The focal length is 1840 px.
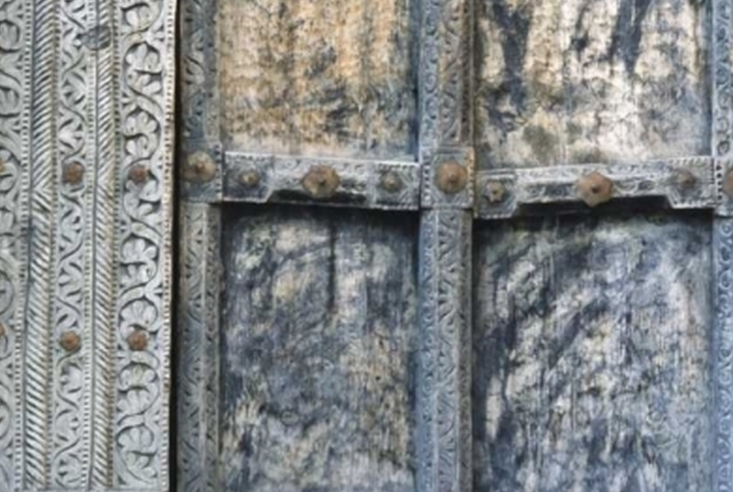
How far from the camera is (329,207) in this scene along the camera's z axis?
3033 millimetres

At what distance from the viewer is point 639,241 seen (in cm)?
308

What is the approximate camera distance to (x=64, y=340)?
9.49ft

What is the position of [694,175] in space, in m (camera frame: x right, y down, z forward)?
(0.54, -0.12, 3.04)

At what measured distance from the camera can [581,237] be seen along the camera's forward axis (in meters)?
3.08

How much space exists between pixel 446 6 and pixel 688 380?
74cm

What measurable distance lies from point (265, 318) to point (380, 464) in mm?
306

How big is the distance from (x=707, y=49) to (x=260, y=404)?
0.95m

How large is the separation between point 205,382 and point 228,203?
0.96 ft

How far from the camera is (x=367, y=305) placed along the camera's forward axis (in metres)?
3.05

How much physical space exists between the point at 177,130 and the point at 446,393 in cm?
61

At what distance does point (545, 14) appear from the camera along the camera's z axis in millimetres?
3091

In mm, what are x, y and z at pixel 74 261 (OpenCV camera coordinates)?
(-463, 26, 2904)

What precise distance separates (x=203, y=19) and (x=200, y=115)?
0.16 m

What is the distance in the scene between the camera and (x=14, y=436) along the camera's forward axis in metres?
2.88

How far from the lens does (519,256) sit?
10.1ft

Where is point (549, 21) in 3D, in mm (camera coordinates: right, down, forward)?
(307, -376, 3092)

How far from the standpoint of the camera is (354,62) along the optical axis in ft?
10.0
